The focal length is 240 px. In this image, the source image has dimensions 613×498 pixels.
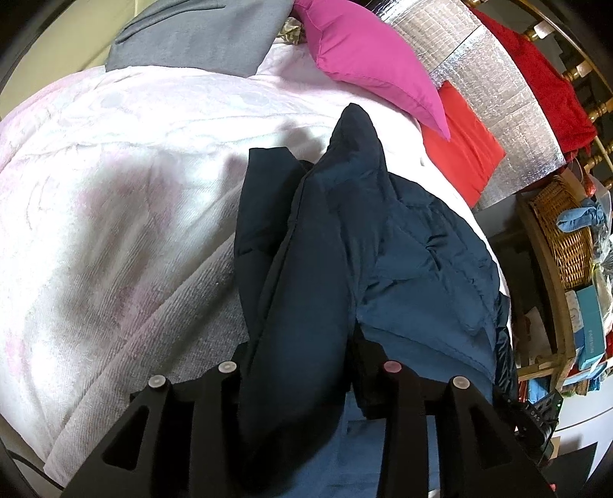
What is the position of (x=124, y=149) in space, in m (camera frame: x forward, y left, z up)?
(0.140, 0.156, 0.097)

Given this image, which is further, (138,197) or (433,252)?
(433,252)

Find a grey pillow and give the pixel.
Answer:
(199, 34)

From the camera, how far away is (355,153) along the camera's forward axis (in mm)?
160

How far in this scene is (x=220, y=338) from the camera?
132 mm

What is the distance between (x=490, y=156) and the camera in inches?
25.56

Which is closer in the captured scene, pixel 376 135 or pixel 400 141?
pixel 376 135

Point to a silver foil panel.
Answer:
(494, 88)

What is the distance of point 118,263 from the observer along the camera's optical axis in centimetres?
11.6

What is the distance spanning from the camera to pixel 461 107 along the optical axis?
1.936ft

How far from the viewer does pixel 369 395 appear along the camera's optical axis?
67 mm

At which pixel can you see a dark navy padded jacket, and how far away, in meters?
[345,245], 0.132 meters

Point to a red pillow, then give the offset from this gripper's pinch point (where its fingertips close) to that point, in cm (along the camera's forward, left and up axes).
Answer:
(464,153), offset (50.6, -56.9, 42.4)

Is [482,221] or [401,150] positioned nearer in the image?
[401,150]

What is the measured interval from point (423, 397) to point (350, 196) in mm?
124

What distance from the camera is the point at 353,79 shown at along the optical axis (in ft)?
0.964

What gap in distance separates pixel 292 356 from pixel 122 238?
135mm

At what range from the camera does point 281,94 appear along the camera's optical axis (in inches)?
12.20

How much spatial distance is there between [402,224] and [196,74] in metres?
0.337

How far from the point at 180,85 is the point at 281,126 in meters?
0.150

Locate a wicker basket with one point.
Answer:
(572, 253)

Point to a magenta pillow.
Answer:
(367, 53)

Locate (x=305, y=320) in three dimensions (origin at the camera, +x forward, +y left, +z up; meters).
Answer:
(0.092, 0.000, -0.024)
